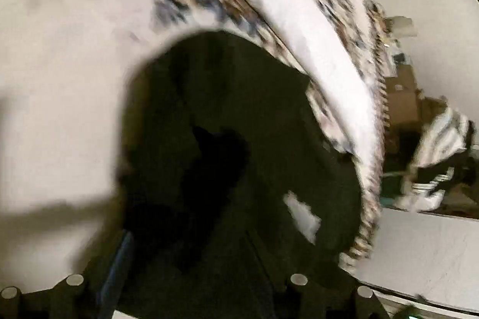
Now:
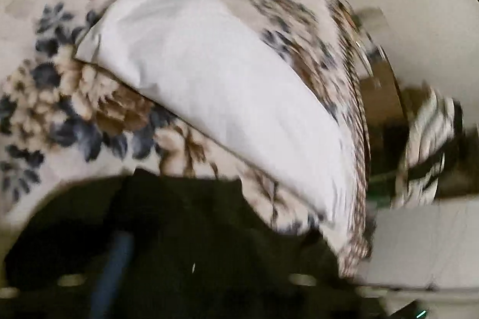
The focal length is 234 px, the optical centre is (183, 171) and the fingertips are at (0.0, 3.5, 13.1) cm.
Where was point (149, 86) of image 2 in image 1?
[256, 0]
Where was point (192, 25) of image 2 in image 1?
out of view
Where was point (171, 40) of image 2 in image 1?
out of view
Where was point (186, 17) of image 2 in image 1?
out of view
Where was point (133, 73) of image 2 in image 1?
out of view
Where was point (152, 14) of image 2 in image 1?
out of view
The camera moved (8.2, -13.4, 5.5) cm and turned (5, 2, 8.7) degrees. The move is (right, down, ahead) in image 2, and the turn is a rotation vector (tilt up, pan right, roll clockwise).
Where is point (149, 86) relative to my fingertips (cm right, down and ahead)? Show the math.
In image 1: (256, 0)
Lens distortion: too large to triangulate
Depth: about 19.2 cm
Right of the camera: about -3.0 cm
Down from the camera: about -7.4 cm
Offset = (right, down, depth) - fingertips = (-3.0, -7.4, 19.2) - (0.0, 3.5, 13.1) = (-3.0, -10.9, 6.1) cm
Would closing now pinch that exact spot? no
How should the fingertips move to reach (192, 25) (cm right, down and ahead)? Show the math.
In image 1: out of view, so can't triangulate
Depth: about 22.0 cm
Right of the camera: about 1.0 cm
Down from the camera: about -15.9 cm
Offset = (right, down, depth) - fingertips = (1.0, -15.9, 22.0) - (0.0, 3.5, 13.1) = (1.0, -19.4, 8.9) cm
Would closing now pinch that exact spot? no
